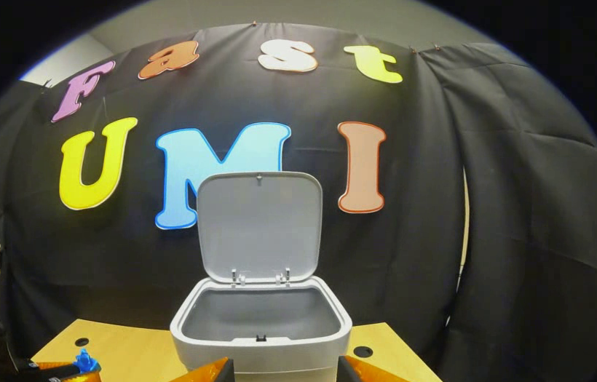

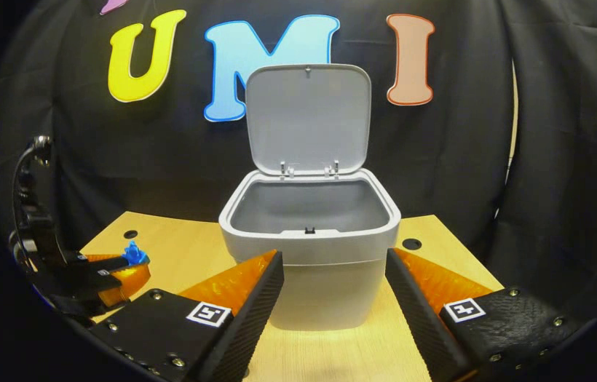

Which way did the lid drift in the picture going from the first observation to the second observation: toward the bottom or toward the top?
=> Toward the top.
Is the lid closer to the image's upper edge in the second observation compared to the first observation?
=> Yes.
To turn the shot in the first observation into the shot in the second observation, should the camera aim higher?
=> No.
